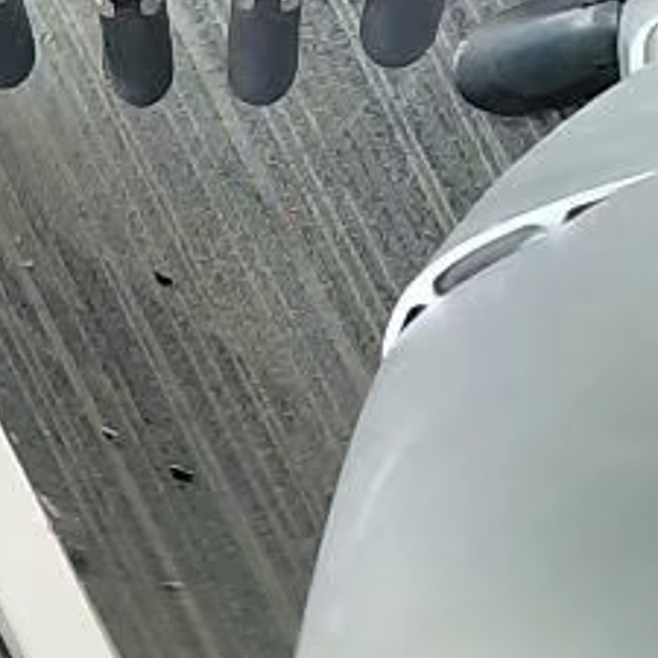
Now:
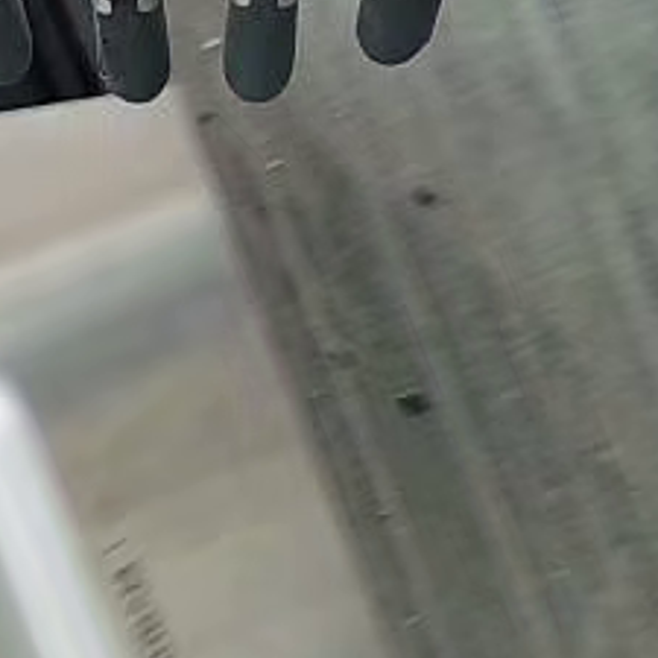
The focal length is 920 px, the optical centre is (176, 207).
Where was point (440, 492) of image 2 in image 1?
[216, 558]
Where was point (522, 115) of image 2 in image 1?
[233, 196]
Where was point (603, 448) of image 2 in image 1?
hidden
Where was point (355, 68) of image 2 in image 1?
[87, 166]
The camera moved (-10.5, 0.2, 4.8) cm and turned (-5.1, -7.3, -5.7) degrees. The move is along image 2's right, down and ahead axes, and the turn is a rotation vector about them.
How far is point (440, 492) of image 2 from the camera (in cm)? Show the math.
Match in image 1: (216, 558)
Lens distortion: small
Corrected for the turn = (216, 558) rotated by (5.1, 7.3, 5.7) degrees = (301, 478)
Shift in x = 301 - 440 = -139 px
Pixels from centre = 301 - 176 = 125 px
Depth = (focal length * move right - pixels from centre * move ahead) / shift = (920 * (-10.5) - 125 * 4.8) / (-139) = (-9660 - 600) / (-139) = -10260 / (-139) = 73.8 cm
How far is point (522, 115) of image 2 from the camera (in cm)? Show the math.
Match in image 1: (233, 196)
Lens distortion: small
Corrected for the turn = (233, 196) rotated by (5.1, 7.3, 5.7) degrees = (358, 125)
Shift in x = 358 - 522 = -164 px
Pixels from centre = 358 - 176 = 182 px
Depth = (focal length * move right - pixels from centre * move ahead) / shift = (920 * (-10.5) - 182 * 4.8) / (-164) = (-9660 - 873.6) / (-164) = -10533.6 / (-164) = 64.2 cm
